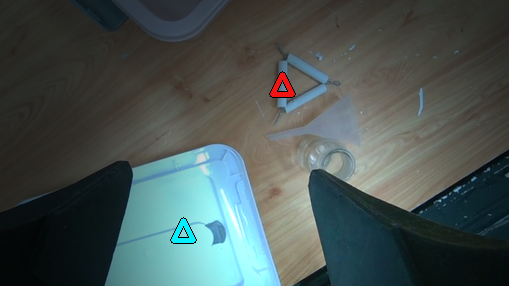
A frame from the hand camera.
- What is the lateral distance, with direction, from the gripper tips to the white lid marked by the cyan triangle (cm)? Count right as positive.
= -4.6
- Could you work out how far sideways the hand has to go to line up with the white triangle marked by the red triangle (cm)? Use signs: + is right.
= +7.0
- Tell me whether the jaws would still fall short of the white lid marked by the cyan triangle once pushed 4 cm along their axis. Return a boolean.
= true
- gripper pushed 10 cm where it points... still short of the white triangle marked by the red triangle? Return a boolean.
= true
